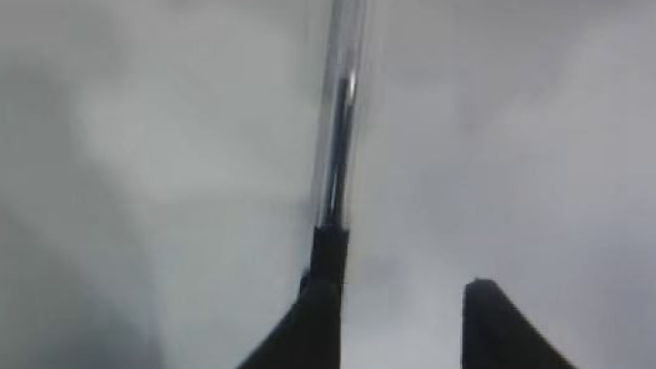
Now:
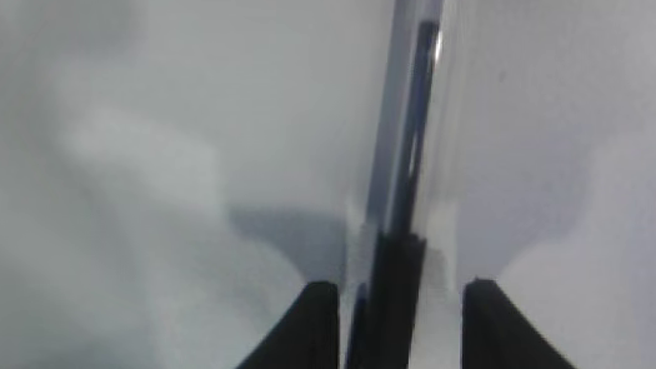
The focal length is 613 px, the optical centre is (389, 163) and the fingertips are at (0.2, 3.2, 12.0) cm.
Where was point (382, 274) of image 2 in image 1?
[316, 250]
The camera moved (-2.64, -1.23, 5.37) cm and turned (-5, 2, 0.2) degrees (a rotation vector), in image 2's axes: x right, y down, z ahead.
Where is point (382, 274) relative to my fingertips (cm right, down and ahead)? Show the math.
Same point in image 1: (316, 250)
Lens distortion: small
Without the rotation = (316, 250) rotated by (5, -2, -0.2) degrees = (295, 197)
Shift in x = 295 - 382 = -87 px
Pixels from centre = 295 - 389 = -94 px
Depth = (focal length * move right - pixels from centre * move ahead) / shift = (613 * (-2.64) - (-94) * 5.37) / (-87) = (-1618.32 - (-504.78)) / (-87) = -1113.54 / (-87) = 12.8 cm
Right of the camera = (x - centre x) * depth / focal length = (382 - 389) * 12.8 / 613 = -0.1 cm
Down from the camera = (y - centre y) * depth / focal length = (274 - 163) * 12.8 / 613 = 2.3 cm
Offset = (right, down, depth) - fingertips = (-0.1, 2.3, 12.8) - (0.2, 3.2, 12.0) = (-0.3, -0.9, 0.8) cm
Between the fingers? maybe
